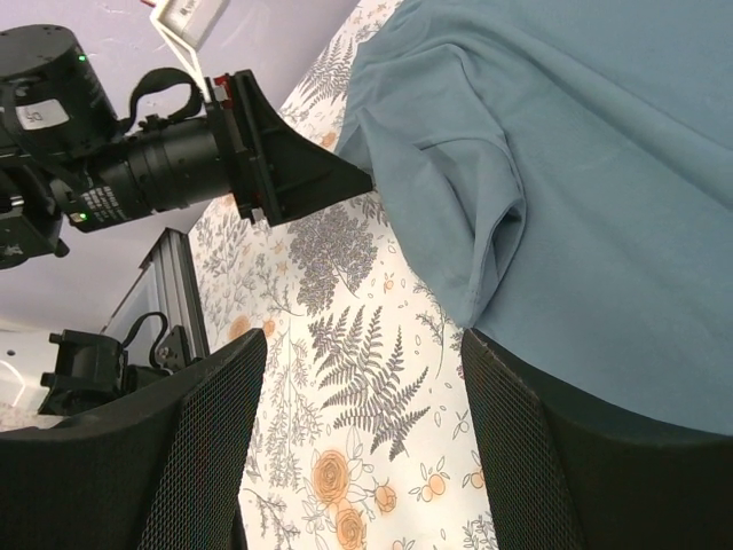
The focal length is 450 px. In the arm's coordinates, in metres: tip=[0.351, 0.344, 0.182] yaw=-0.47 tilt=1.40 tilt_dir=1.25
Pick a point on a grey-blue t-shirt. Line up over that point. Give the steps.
Grey-blue t-shirt: at (543, 142)
Going straight down, the gripper lands at: (548, 412)
Offset right in the picture ~ 0.032 m
Offset up in the picture ~ 0.181 m
Picture right, in the arm's axes = (cos(yaw), sin(yaw)) = (cos(-0.47), sin(-0.47)) = (0.892, -0.453)
Picture up, in the arm's axes = (-sin(yaw), cos(yaw)) = (0.453, 0.892)
Move = offset right * picture right + offset up * picture up = 0.032 * (0.892, -0.453) + 0.181 * (0.453, 0.892) = (0.111, 0.147) m
Goal = tip + move = (0.351, 0.344) + (0.111, 0.147) = (0.462, 0.491) m
Length of the move = sqrt(0.111**2 + 0.147**2) = 0.184 m
Lined up to begin with (within 0.02 m)? 0.184 >= 0.02, so no
